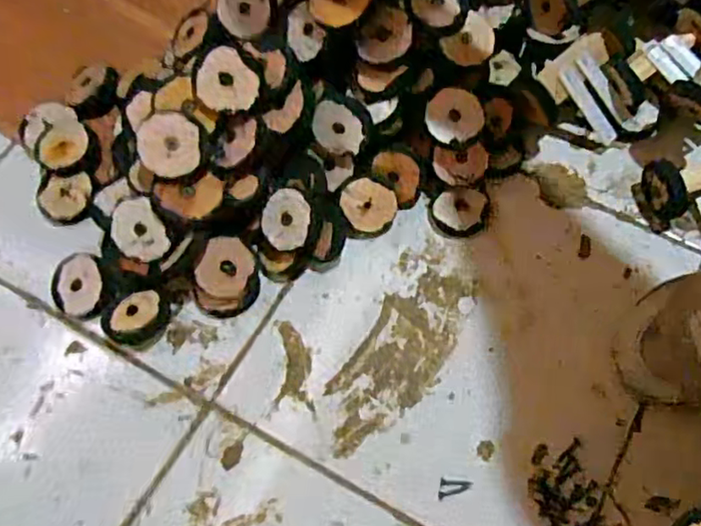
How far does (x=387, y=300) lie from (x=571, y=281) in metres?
0.156

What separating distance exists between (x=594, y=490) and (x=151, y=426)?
34.4 centimetres

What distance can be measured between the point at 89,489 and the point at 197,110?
29.7 cm

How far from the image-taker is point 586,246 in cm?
51.9

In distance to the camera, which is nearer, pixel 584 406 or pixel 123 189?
pixel 584 406

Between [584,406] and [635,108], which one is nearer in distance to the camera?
[584,406]

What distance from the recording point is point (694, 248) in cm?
50.0

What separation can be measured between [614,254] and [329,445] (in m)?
0.282

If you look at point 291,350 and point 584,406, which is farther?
point 291,350

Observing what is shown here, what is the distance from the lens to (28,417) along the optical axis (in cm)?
54.6

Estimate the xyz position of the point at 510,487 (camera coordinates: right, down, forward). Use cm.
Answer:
(12.1, 16.9, 46.1)

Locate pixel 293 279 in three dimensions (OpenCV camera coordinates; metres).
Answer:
(-0.045, 0.013, 0.547)

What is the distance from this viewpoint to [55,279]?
56.8cm

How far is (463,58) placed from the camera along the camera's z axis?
513mm

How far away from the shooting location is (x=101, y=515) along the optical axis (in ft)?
1.679

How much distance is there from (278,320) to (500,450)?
0.207m

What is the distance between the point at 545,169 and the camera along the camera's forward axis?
0.551 meters

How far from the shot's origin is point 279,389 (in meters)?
0.518

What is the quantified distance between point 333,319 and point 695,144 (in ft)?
1.206

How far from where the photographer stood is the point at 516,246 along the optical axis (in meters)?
0.531

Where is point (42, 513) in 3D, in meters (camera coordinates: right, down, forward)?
(-0.222, 0.186, 0.519)
